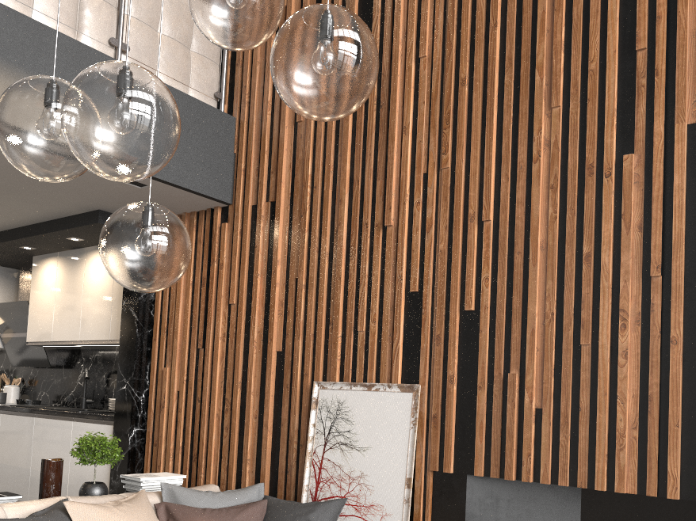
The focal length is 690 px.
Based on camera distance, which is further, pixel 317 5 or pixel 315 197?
pixel 315 197

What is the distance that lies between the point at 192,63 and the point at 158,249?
3.30 metres

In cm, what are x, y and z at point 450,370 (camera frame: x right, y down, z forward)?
(53, 57, 356)

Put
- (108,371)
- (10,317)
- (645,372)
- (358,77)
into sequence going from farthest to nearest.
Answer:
(10,317), (108,371), (645,372), (358,77)

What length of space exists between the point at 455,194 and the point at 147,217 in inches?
89.5

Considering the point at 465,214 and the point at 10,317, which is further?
the point at 10,317

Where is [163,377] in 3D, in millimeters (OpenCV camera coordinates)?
(-1324, 834, 4885)

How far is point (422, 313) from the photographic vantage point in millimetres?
3735

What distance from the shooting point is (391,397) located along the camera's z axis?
146 inches

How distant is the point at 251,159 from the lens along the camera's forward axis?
4747mm

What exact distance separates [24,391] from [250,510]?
4.50 metres

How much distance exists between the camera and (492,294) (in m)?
3.54

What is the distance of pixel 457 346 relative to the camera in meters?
3.59

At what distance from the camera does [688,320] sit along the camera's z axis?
2979mm

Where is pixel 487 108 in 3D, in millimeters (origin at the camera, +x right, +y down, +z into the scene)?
(713, -768, 3735)

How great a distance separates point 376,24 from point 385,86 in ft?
1.34

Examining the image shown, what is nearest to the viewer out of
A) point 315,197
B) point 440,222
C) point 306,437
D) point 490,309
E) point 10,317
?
point 490,309

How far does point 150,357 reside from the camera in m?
5.07

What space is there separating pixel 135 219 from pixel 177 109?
38 centimetres

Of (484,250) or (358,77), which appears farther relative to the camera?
(484,250)

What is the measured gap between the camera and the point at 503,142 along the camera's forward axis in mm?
3663

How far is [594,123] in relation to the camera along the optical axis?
3.39 meters

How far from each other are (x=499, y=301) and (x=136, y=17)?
9.17 feet
